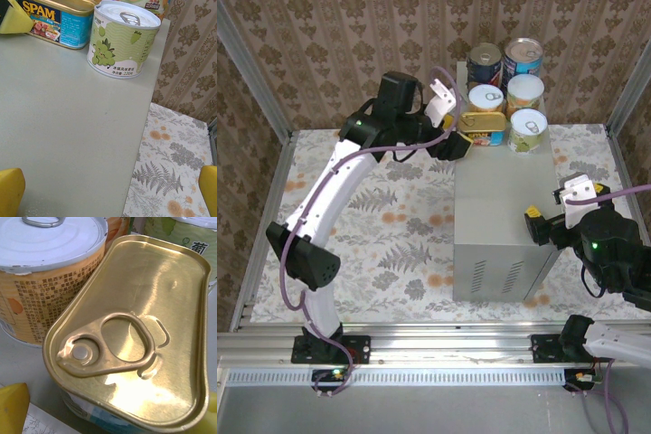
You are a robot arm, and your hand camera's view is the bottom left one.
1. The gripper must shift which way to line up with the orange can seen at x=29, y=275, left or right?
Left.
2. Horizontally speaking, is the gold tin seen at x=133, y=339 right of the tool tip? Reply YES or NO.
YES.
